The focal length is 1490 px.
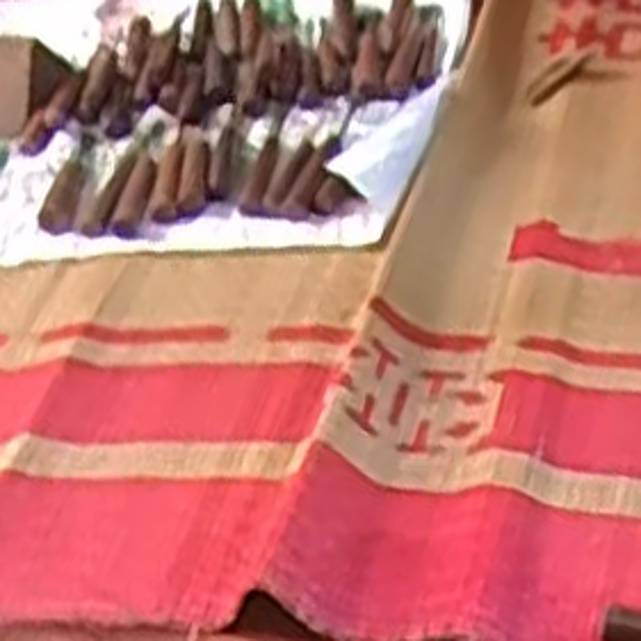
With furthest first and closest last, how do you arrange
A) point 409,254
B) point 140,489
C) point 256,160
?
point 256,160 > point 409,254 > point 140,489

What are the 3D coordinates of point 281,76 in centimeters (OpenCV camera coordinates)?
(-3.4, -21.4, 132.9)

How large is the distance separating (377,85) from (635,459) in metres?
0.490

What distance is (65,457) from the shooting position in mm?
972

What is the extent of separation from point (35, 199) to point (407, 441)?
0.416 metres

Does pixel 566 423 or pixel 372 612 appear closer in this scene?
pixel 372 612

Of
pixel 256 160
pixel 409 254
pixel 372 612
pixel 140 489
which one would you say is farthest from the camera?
pixel 256 160

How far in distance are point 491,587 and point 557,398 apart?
0.188 m

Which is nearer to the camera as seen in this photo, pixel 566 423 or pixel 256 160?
pixel 566 423

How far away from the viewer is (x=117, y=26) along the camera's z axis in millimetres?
1446

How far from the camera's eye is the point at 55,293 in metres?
1.127

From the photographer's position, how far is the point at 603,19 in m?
1.346

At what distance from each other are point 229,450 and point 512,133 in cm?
44.1

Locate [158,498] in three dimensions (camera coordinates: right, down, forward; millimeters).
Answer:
(-102, 113, 938)

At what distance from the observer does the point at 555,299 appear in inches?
42.14

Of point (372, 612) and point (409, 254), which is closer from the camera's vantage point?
point (372, 612)

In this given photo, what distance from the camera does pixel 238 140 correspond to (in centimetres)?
126.6

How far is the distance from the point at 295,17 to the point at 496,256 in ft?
1.338

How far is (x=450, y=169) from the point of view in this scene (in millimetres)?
1185

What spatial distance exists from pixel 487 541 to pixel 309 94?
1.838 ft

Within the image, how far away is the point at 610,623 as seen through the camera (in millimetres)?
807

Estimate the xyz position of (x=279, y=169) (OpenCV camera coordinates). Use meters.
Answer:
(-0.034, -0.123, 1.230)

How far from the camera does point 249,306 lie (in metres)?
1.086
